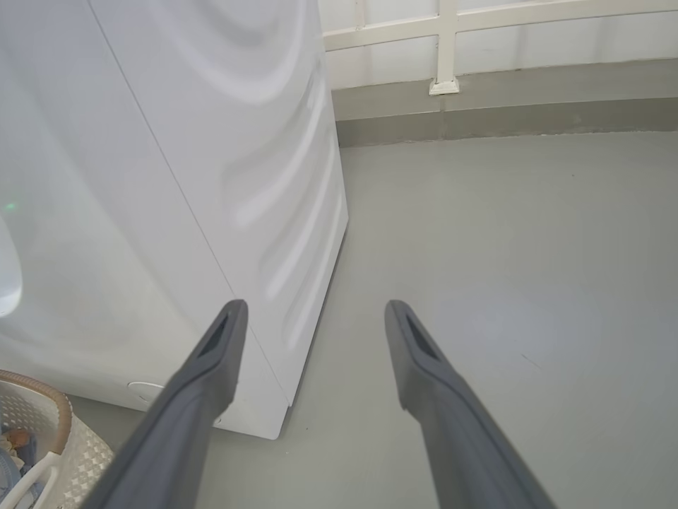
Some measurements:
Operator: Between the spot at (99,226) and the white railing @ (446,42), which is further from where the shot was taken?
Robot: white railing @ (446,42)
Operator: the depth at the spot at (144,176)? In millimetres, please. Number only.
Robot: 178
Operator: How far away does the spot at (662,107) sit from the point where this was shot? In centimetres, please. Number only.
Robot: 71
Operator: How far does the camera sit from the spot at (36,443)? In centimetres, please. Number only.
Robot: 41
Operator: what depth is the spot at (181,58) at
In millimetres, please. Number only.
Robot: 200
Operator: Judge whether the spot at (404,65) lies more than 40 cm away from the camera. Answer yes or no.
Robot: yes
